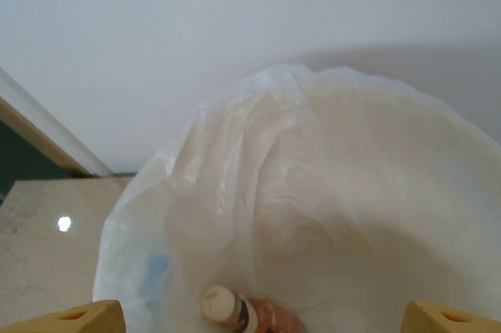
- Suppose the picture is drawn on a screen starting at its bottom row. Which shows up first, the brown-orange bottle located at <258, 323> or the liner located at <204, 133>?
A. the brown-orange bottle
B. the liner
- A.
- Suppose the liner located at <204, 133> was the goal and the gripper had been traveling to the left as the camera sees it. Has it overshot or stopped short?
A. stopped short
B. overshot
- A.
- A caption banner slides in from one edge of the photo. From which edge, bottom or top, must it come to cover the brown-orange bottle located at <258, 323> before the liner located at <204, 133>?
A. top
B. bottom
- B.
